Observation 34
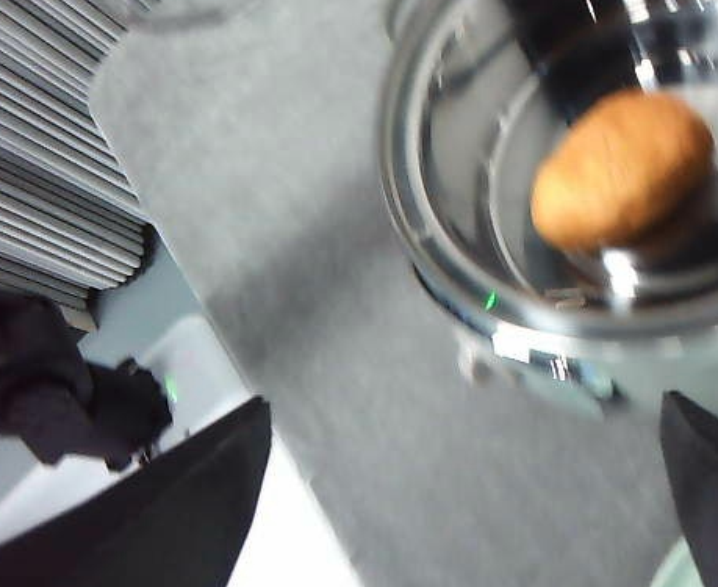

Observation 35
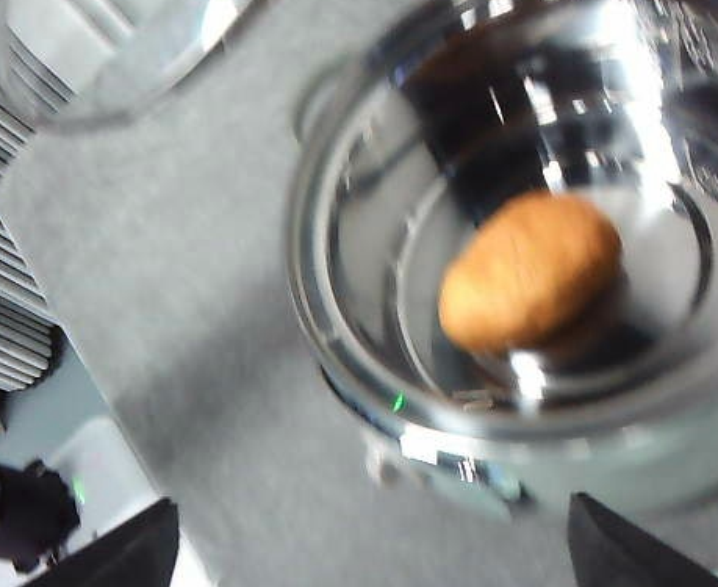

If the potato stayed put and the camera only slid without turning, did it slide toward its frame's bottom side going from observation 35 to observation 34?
yes
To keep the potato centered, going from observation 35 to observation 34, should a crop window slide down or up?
up
